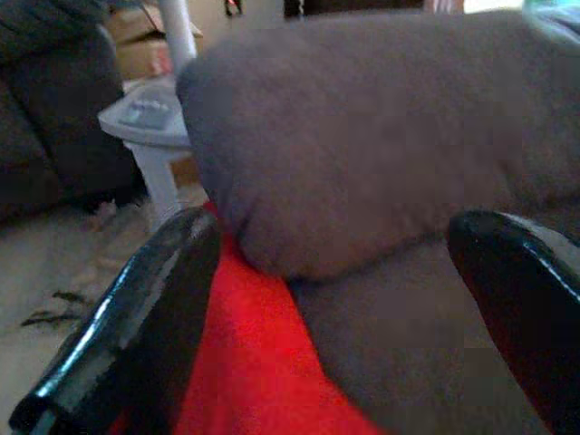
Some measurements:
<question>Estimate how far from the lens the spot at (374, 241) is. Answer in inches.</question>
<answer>11.1 in</answer>
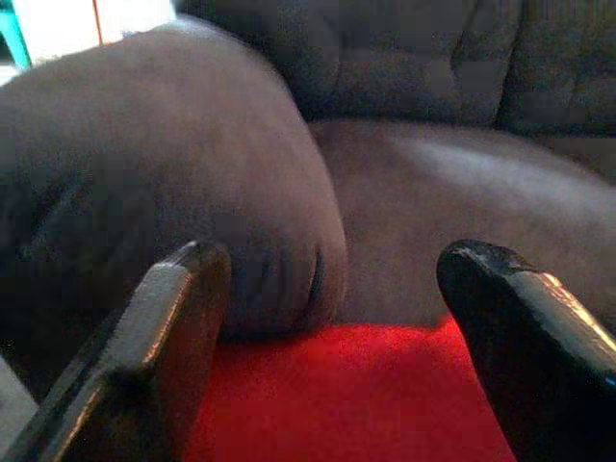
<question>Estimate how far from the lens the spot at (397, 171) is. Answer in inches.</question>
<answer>19.2 in</answer>
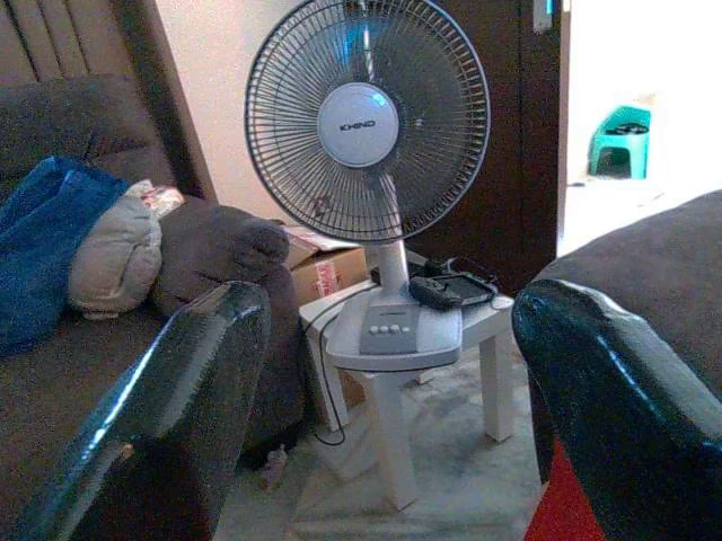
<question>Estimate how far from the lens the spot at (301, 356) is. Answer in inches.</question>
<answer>39.7 in</answer>
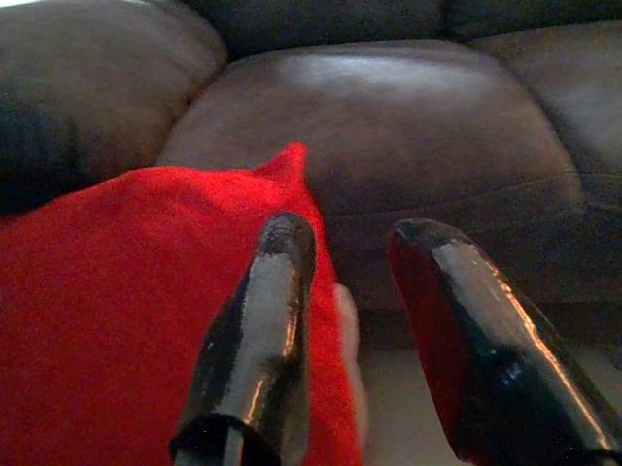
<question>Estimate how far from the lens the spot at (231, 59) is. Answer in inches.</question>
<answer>32.0 in</answer>
